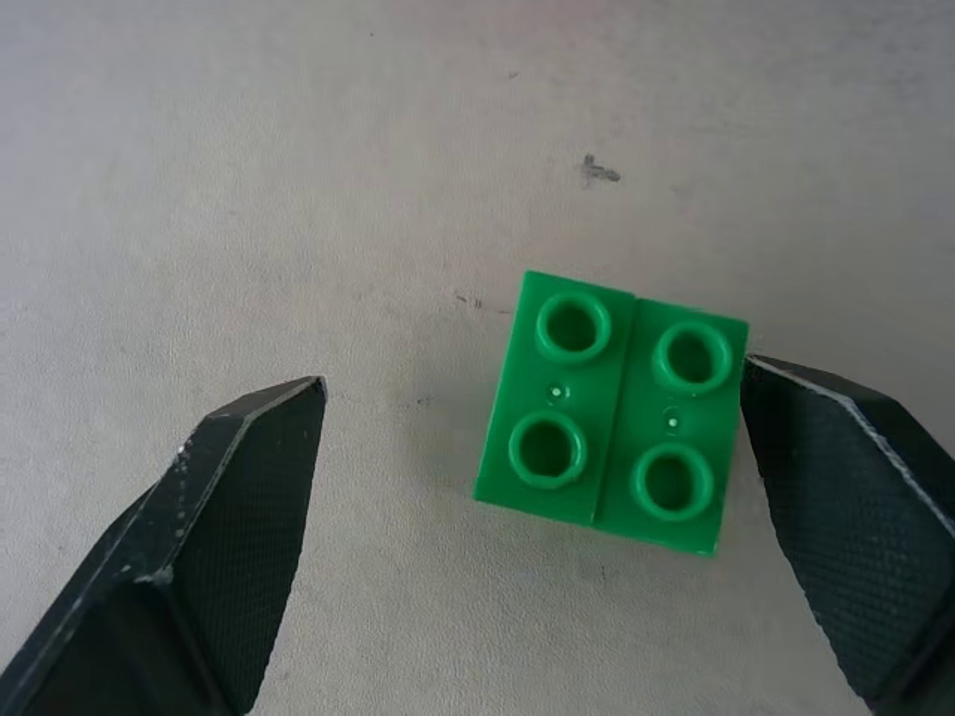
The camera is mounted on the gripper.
Q: Estimate the camera's range to the green cube. Reply in plain English.
A: Looking through the camera, the green cube is about 8.5 centimetres away.
Q: Please work out how wide the green cube is. Reply in plain English.
A: The green cube is approximately 3.4 centimetres in width.
